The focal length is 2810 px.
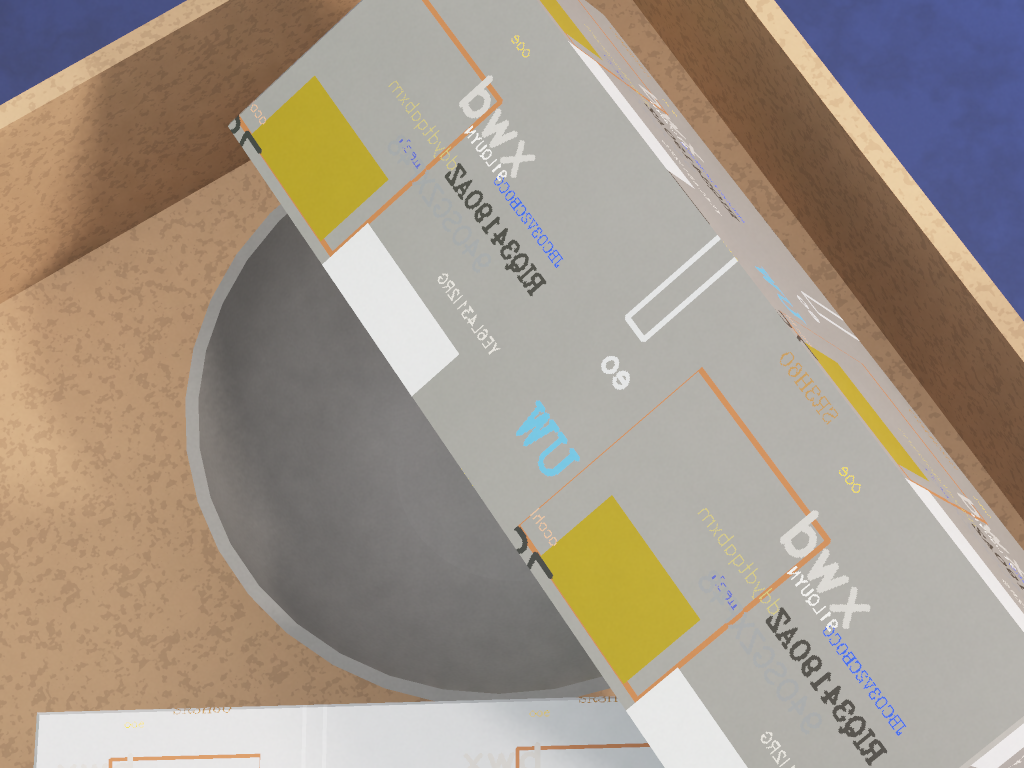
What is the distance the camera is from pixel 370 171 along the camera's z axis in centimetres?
57.4

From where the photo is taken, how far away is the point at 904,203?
61.8cm

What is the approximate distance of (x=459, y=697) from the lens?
607 millimetres

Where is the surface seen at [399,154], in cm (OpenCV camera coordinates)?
(-2.3, -4.7, 57.1)

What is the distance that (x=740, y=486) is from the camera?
523mm

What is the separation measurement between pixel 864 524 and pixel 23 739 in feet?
0.786

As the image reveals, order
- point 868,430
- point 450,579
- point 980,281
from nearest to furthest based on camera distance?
point 868,430 → point 980,281 → point 450,579

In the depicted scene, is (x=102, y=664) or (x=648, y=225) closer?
(x=648, y=225)

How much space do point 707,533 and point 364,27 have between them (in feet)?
0.441

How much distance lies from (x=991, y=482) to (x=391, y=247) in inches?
6.99

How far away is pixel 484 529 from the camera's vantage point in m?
0.668

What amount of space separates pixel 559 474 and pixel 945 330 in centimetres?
13.6

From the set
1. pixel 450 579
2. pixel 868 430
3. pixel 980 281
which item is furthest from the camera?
pixel 450 579

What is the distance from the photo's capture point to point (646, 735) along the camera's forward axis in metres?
0.521

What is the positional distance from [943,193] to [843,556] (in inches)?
8.30

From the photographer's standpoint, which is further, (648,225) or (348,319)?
(348,319)

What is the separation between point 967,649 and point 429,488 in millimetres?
203

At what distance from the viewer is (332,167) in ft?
1.896

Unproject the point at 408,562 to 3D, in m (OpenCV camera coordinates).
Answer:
(-0.024, 0.042, 0.665)

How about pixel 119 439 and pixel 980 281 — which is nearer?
pixel 980 281

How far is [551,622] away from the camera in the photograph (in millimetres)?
654

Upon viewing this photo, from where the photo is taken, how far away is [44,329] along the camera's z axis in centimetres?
70.1

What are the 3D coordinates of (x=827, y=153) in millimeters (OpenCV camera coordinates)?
(73, -53, 647)
